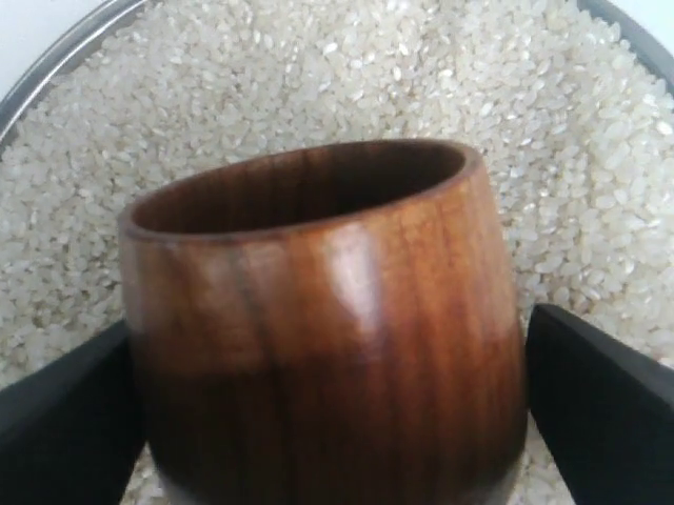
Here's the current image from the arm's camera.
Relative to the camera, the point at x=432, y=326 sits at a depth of 2.8 inches.
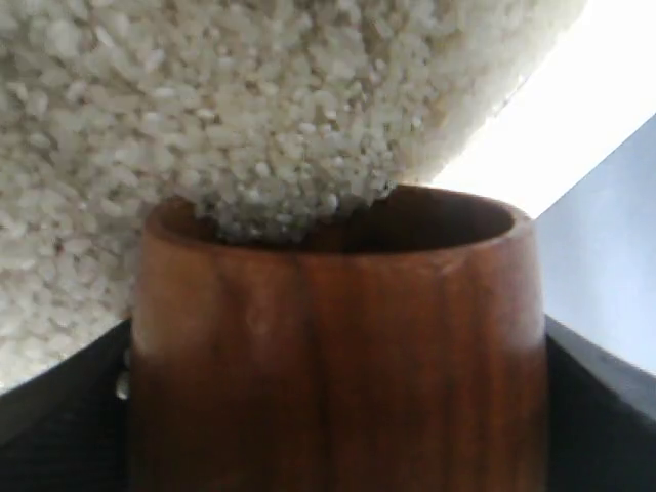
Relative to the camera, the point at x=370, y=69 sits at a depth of 4.0 inches.
